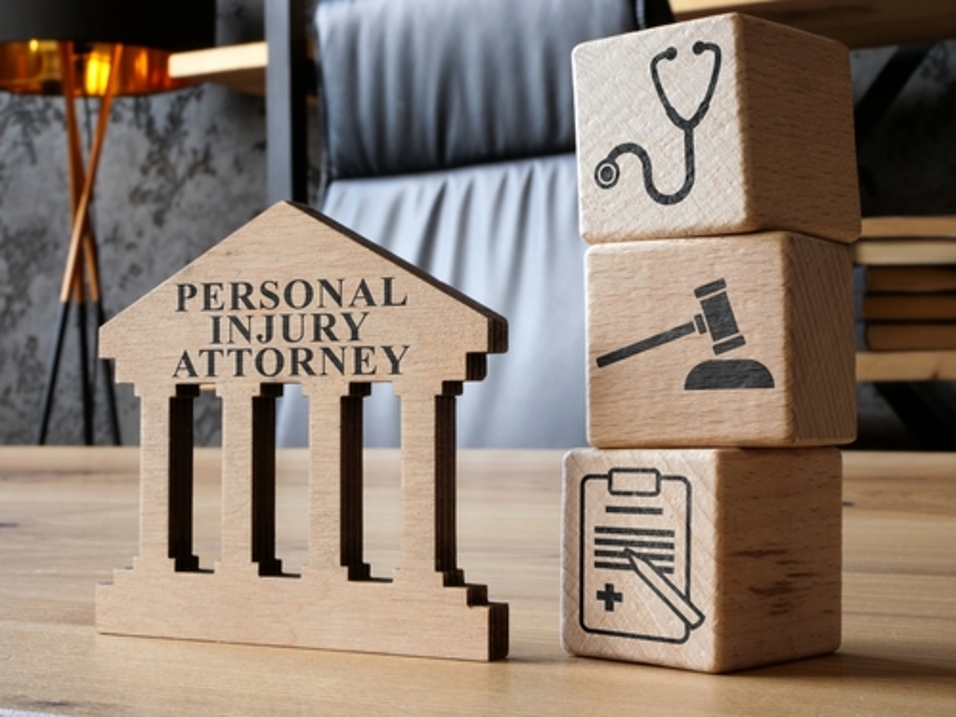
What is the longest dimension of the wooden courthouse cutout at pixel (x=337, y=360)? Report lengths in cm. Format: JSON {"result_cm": 8.8}
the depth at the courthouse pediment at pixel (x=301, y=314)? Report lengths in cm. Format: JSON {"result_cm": 38.4}
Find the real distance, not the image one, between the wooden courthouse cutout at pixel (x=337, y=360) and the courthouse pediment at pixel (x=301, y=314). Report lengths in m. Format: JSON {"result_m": 0.013}
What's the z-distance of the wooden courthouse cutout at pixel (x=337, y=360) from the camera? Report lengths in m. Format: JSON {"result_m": 0.380}
